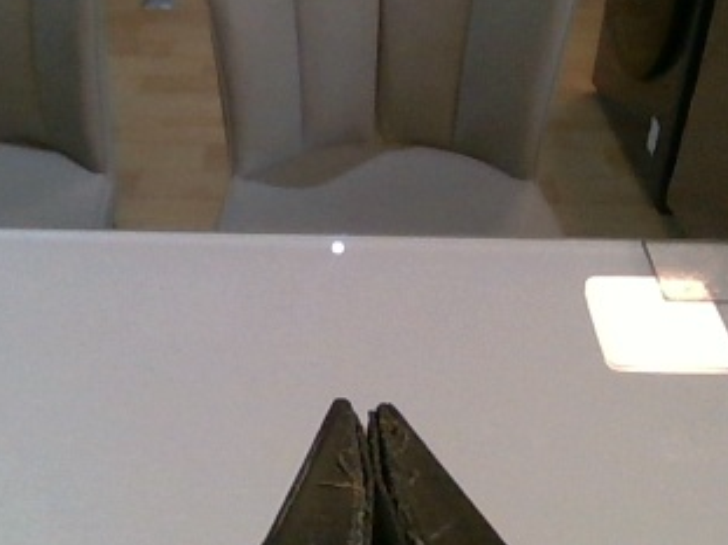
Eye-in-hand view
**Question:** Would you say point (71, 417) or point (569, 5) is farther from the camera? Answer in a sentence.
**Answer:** I think point (569, 5).

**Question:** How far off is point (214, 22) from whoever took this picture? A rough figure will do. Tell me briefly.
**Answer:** 120 cm.

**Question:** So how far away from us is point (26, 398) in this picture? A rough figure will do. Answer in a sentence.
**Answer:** I'd say 59 cm.

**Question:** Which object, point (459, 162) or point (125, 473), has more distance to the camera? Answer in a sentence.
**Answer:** Point (459, 162) sits farther back.

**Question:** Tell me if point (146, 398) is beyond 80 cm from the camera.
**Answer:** no

